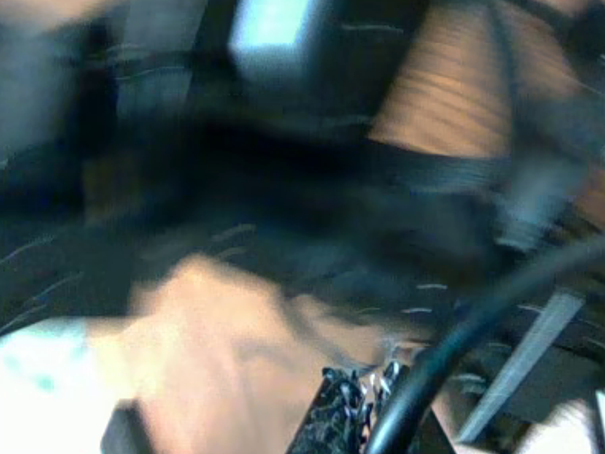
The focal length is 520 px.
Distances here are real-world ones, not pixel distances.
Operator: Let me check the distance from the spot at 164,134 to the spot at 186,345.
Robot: 19.0 in
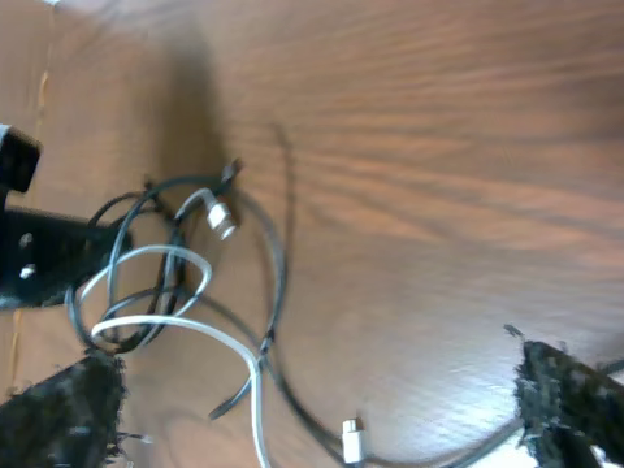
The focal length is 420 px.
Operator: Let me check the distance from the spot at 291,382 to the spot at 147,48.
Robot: 16.1 in
